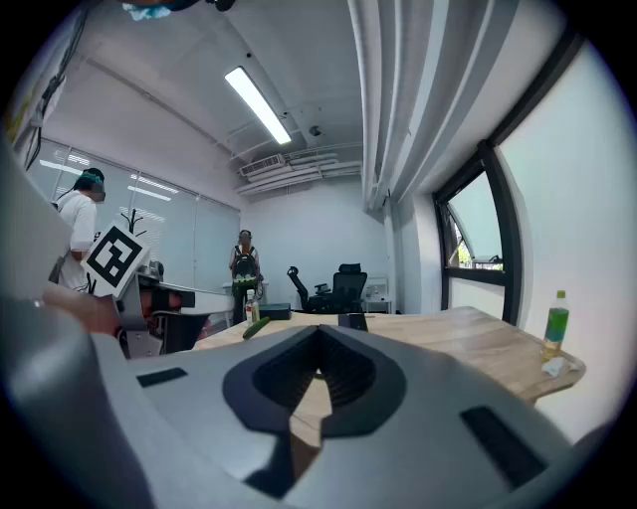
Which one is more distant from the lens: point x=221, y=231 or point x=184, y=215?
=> point x=221, y=231
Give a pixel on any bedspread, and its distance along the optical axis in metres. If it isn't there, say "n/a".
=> n/a
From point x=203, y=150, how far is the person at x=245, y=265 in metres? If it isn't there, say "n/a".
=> 2.44 metres
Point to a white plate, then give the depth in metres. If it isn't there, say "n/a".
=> n/a
